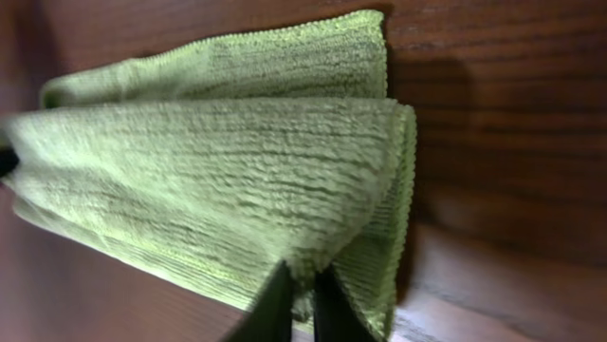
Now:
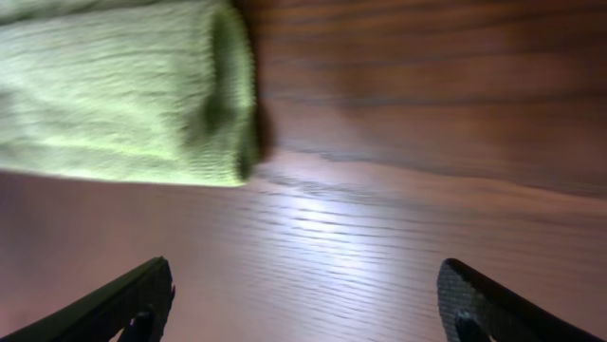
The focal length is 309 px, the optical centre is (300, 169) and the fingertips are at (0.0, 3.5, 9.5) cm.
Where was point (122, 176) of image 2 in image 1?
[205, 292]
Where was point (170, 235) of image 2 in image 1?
out of view
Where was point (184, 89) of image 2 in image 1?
[343, 218]
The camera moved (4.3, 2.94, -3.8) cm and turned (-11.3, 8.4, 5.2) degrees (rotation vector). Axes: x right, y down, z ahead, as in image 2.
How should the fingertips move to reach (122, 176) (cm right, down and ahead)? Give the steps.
Same point in image 1: (205, 292)
Lens distortion: small
Without the rotation = (205, 292) rotated by (11.3, -8.4, -5.2) degrees = (169, 240)
Shift in y = 240 − 176 = 64 px
Pixels from centre = 240 − 169 = 71 px
Depth = (focal length × move down − pixels from centre × move ahead) ÷ shift = (309 × 2.94 − 71 × (-3.8)) ÷ 64 = (908.46 − (-269.8)) ÷ 64 = 1178.26 ÷ 64 = 18.4 cm
Right of the camera = (x − centre x) × depth ÷ focal length = (122 − 300) × 18.4 ÷ 309 = -10.6 cm
Down from the camera = (y − centre y) × depth ÷ focal length = (176 − 169) × 18.4 ÷ 309 = 0.4 cm
From the fingertips = (right, down, depth) − fingertips = (-10.6, 0.4, 18.4) − (0.0, 3.5, 9.5) = (-10.6, -3.1, 8.9) cm
Between the fingers? no
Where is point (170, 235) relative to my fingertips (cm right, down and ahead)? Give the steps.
Same point in image 1: out of view, so can't triangulate
Depth ≈ 21.2 cm
Right of the camera = (x − centre x) × depth ÷ focal length = (170 − 300) × 21.2 ÷ 309 = -8.9 cm
Down from the camera = (y − centre y) × depth ÷ focal length = (235 − 169) × 21.2 ÷ 309 = 4.5 cm
From the fingertips = (right, down, depth) − fingertips = (-8.9, 4.5, 21.2) − (0.0, 3.5, 9.5) = (-8.9, 1.0, 11.7) cm
Between the fingers? no
